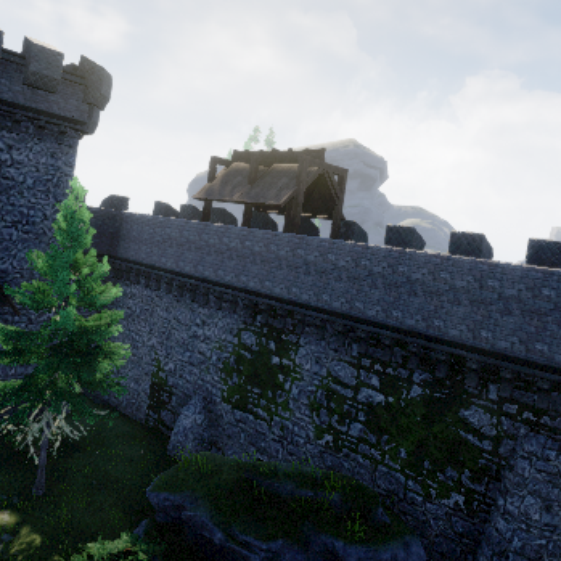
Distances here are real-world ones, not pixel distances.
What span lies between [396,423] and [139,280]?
16.6 m

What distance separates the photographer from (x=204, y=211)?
1003 inches

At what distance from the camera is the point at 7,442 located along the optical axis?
22.2 m

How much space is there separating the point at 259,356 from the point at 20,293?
9.47m

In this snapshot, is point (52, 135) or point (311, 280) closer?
point (311, 280)

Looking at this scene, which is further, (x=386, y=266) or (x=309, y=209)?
(x=309, y=209)

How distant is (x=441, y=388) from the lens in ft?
53.8

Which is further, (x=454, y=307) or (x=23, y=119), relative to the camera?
(x=23, y=119)

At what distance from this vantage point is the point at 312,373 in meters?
20.0

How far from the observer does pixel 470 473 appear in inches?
620

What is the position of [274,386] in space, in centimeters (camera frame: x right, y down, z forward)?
(-21, 421, 2136)

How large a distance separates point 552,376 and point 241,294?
12.4 metres

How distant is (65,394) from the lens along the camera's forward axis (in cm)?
1703

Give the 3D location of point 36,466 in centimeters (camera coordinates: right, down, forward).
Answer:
(-927, 701, 2076)

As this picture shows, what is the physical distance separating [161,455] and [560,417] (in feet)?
53.6

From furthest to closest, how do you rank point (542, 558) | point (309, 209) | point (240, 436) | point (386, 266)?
point (309, 209)
point (240, 436)
point (386, 266)
point (542, 558)

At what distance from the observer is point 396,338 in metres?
17.1

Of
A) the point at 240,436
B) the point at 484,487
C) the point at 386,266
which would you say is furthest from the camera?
the point at 240,436

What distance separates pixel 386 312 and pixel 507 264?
427 centimetres

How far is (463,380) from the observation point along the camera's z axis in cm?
1591

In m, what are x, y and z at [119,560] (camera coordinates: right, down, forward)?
(-4.15, 7.22, 14.35)

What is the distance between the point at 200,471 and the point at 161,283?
39.3ft

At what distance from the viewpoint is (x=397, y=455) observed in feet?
57.2
